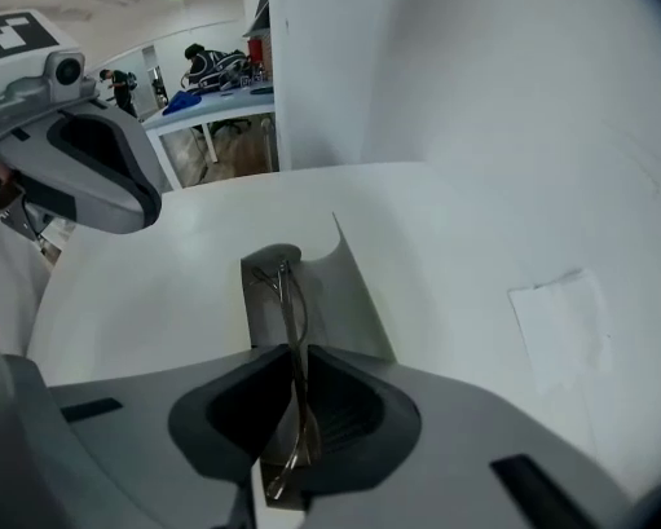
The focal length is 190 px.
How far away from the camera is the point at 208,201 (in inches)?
7.95

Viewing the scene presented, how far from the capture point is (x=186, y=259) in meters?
0.156

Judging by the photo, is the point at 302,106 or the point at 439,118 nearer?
the point at 439,118

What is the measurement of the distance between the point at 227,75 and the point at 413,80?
3.977 feet

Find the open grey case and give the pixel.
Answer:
(338, 292)

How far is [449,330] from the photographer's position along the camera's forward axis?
0.498 ft

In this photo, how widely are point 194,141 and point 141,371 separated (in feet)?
10.324

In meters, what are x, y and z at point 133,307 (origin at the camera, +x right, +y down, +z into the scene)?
(-0.170, 0.042, 0.122)

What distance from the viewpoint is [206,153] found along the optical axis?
1.817m

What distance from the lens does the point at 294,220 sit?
0.197m

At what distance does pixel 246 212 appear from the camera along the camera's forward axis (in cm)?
19.7

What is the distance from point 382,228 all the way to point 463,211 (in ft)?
0.446

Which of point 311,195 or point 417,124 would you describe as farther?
point 417,124

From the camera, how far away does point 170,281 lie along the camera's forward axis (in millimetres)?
141

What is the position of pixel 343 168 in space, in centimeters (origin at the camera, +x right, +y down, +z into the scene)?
(2.1, -13.9, 26.7)

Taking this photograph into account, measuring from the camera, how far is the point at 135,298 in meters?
0.126

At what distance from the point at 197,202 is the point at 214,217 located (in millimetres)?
45

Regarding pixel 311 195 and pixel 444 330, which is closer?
pixel 444 330
